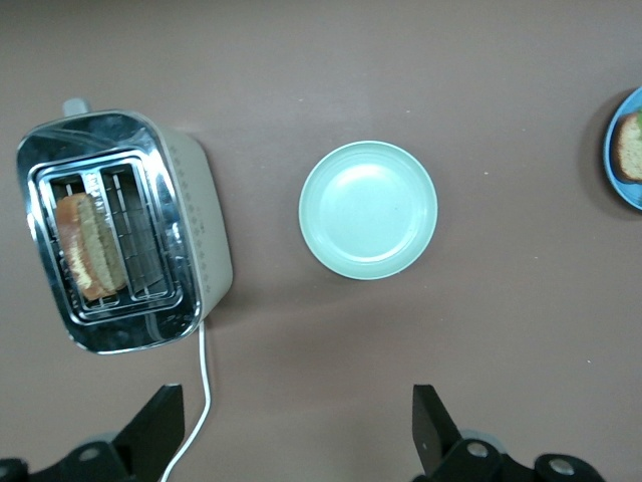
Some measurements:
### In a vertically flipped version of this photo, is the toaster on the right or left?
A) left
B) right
A

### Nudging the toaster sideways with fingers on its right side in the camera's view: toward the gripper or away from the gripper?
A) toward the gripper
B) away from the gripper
B

